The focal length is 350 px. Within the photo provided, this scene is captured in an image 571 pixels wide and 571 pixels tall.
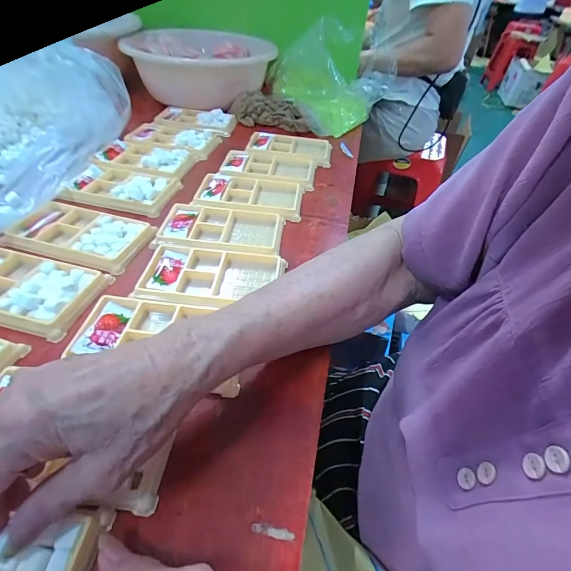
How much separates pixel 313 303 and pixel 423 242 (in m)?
0.10

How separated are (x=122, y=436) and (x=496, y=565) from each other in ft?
0.68

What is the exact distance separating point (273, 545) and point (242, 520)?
0.072ft

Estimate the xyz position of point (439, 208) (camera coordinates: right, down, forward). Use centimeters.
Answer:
(10.9, -5.4, 24.8)

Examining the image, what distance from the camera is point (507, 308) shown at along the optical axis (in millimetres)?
204

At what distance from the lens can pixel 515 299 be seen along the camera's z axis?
20.2cm

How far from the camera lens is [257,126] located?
2.070ft

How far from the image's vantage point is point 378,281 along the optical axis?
0.27m

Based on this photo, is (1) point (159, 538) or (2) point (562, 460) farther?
(1) point (159, 538)

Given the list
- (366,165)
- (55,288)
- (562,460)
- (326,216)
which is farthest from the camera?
(366,165)

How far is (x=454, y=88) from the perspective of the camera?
3.512 ft

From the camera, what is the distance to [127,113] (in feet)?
1.75

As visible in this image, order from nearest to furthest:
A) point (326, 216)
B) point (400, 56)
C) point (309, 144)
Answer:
point (326, 216) < point (309, 144) < point (400, 56)

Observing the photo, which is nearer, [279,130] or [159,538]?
[159,538]

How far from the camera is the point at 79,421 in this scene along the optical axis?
159 millimetres

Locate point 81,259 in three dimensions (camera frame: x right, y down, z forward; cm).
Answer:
(-20.1, -2.6, 34.9)

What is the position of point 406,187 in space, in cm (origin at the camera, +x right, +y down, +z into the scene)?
(55.3, -44.8, 160.3)

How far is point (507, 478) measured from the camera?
19.9cm

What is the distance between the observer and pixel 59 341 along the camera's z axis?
0.29 metres

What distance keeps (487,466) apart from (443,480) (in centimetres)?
3.2

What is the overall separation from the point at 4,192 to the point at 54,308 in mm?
223

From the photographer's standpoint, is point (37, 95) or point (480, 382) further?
point (37, 95)

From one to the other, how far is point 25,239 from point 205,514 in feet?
1.05
